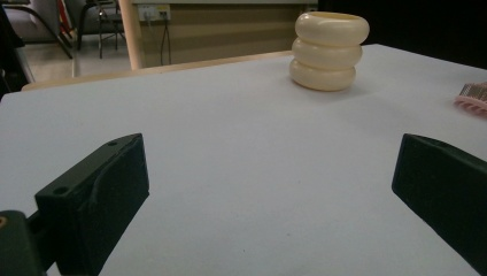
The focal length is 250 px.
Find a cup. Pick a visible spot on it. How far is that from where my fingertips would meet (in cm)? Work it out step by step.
Where the fingertips would meet: at (265, 142), depth: about 11.2 cm
Cup: at (329, 52), depth: about 34.4 cm
Forward = object depth - fingertip depth = 34.4 - 11.2 = 23.2 cm
Right of the fingertips: about 10.9 cm
Down from the fingertips: about -12.0 cm
Distance = sqrt(forward^2 + right^2 + down^2) = sqrt(23.2^2 + 10.9^2 + (-12.0)^2) = 28.3 cm
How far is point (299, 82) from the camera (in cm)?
38.5
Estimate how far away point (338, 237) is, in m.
0.165
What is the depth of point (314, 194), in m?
0.197
